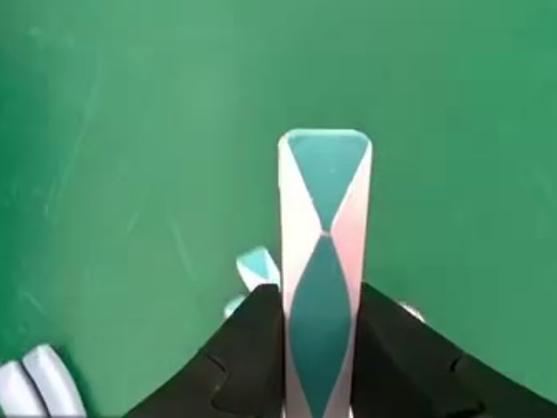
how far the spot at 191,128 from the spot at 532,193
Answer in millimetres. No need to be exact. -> about 161 mm
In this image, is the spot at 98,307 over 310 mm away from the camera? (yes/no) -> no
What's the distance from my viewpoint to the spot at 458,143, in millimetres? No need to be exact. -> about 252 mm
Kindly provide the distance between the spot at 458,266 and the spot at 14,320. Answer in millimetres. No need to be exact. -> about 202 mm
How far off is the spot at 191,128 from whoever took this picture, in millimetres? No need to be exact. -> about 257 mm
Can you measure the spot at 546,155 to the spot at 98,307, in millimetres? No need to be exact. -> about 216 mm
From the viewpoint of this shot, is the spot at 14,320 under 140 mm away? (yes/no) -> no
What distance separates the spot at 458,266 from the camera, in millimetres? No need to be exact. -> about 240 mm
